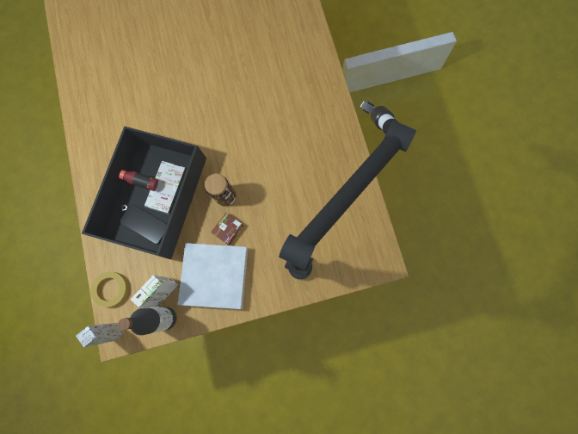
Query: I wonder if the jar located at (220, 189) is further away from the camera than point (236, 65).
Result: no
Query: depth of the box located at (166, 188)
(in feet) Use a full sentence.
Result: By my estimate, the box located at (166, 188) is 4.6 ft from the camera.
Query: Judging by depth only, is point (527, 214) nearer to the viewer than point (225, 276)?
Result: no
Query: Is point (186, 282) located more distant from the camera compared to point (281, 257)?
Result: yes
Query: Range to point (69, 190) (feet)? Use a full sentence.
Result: In camera coordinates, point (69, 190) has a depth of 7.1 ft.
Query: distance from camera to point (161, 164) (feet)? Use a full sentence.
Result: In this image, the depth of point (161, 164) is roughly 4.6 ft.
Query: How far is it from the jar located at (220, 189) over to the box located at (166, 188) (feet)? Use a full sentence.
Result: Measured point to point, the jar located at (220, 189) and the box located at (166, 188) are 0.8 ft apart.
